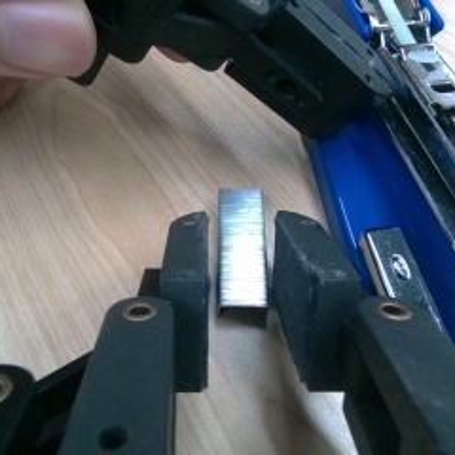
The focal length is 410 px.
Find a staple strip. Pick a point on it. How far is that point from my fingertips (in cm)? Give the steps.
Where the fingertips would meet: at (242, 251), depth ~ 11.2 cm
Staple strip: at (241, 249), depth ~ 9.6 cm
Forward = object depth - fingertip depth = 9.6 - 11.2 = -1.6 cm
Right of the fingertips ~ -0.1 cm
Down from the fingertips ~ -0.1 cm
Total distance = sqrt(forward**2 + right**2 + down**2) = sqrt((-1.6)**2 + (-0.1)**2 + (-0.1)**2) = 1.6 cm
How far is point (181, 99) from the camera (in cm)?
15.1
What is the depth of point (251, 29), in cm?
9.2
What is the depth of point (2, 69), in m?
0.079
